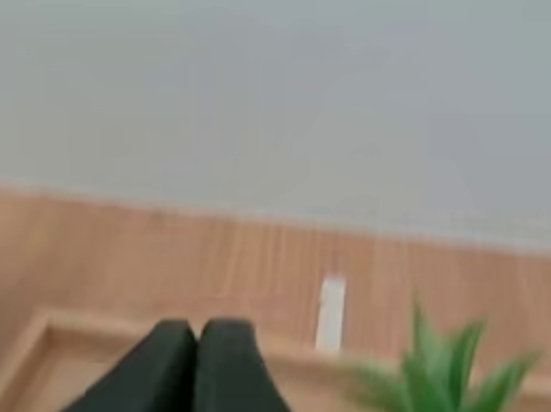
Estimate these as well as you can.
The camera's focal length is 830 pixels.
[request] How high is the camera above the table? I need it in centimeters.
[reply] 31.6
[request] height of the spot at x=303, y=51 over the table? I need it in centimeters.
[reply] 12.7
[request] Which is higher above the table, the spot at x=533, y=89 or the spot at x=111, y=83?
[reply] spot at x=533, y=89
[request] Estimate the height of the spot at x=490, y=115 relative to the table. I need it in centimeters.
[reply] 9.6
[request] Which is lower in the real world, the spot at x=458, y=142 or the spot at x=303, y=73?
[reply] spot at x=458, y=142
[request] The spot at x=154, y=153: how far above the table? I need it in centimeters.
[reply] 4.0
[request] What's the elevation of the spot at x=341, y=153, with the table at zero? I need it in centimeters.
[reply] 5.6
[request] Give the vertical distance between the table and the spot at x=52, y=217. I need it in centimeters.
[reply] 0.0
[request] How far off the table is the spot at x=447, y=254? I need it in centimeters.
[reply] 0.0
